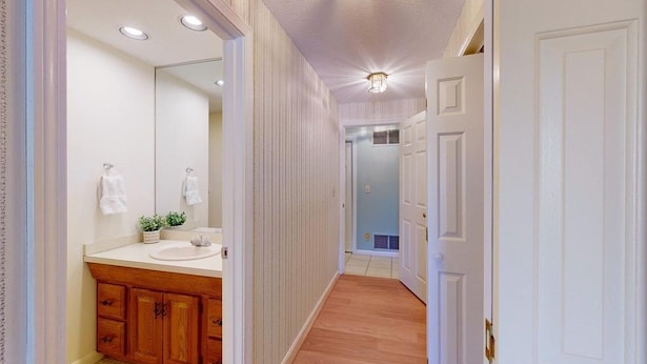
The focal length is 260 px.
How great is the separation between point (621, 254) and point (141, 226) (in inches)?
106

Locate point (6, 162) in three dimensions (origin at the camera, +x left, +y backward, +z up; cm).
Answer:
(61, -50, 4)

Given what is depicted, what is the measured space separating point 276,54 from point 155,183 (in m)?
1.59

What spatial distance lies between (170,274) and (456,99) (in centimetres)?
196

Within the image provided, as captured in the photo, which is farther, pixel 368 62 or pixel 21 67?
pixel 368 62

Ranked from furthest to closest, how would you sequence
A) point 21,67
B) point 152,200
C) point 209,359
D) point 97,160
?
point 152,200 → point 97,160 → point 209,359 → point 21,67

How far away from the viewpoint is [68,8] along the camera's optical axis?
4.90 ft

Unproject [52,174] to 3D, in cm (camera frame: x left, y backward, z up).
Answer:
(58, -56, 2)

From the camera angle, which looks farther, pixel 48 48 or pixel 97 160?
pixel 97 160

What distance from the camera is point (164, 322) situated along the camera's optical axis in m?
1.67

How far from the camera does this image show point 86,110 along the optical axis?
1808 mm

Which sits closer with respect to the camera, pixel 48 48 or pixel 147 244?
pixel 48 48

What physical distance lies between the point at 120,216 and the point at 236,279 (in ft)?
4.58

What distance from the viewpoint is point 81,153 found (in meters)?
1.78

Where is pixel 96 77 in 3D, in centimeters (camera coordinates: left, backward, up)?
(162, -186, 75)

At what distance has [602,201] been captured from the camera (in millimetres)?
544

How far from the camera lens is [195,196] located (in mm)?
2365

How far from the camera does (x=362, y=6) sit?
1519mm

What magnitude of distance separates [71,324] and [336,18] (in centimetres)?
261

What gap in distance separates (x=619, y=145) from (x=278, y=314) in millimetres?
1765

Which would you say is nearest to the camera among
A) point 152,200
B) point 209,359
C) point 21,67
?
point 21,67

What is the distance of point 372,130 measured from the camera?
4.68 metres

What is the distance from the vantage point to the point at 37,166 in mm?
532
